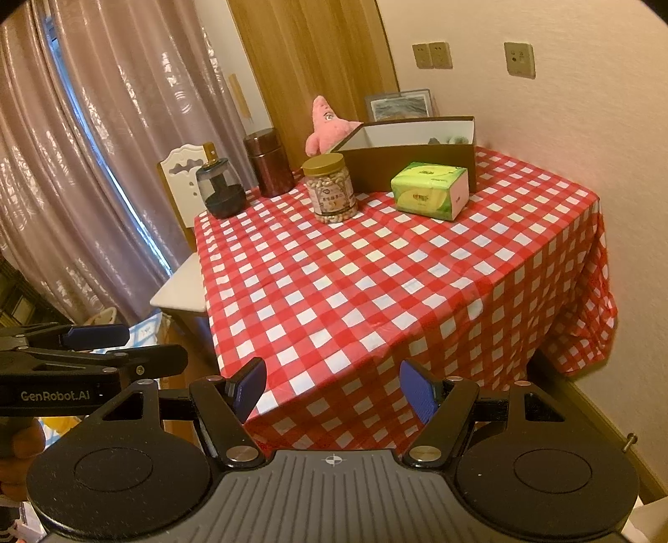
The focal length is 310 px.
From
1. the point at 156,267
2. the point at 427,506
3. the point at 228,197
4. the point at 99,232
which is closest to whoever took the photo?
the point at 427,506

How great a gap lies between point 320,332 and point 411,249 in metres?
0.228

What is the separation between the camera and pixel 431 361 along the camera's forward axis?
0.458 metres

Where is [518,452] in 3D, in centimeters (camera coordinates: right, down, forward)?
(4.0, 3.5, 5.1)

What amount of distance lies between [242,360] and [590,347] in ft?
3.127

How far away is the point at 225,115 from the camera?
1.523 meters

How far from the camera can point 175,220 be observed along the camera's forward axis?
1.727 metres

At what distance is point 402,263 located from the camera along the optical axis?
1.733 feet

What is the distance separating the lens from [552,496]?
3.7 centimetres

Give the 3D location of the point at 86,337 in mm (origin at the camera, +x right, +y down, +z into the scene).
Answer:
(-187, 37, 182)

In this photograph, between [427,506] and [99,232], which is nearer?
[427,506]

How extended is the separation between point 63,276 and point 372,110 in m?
2.090

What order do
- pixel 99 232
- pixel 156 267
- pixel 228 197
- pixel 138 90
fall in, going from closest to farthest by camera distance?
pixel 228 197 < pixel 138 90 < pixel 99 232 < pixel 156 267

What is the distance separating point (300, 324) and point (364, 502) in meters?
0.440

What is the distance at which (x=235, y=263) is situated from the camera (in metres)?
0.672

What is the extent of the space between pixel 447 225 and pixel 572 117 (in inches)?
16.84

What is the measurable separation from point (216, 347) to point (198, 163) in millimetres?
1017

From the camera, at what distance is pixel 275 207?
0.836m

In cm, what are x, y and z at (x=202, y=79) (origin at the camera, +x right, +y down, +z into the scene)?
(-72.9, -117.9, 135.2)

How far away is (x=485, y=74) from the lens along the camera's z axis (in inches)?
24.58

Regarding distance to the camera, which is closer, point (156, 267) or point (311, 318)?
point (311, 318)

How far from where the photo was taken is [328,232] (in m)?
0.670

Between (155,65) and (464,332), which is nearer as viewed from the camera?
(464,332)
